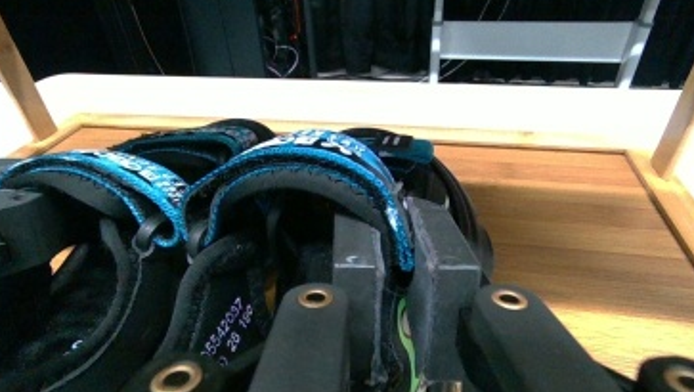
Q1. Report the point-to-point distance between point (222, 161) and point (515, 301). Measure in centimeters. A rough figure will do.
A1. 11

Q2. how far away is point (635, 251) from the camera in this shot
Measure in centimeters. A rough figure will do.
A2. 21

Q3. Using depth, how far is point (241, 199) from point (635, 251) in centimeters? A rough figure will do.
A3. 20

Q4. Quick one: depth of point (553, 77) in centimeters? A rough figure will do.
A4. 194

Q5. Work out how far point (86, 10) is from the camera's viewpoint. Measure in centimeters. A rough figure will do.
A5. 118

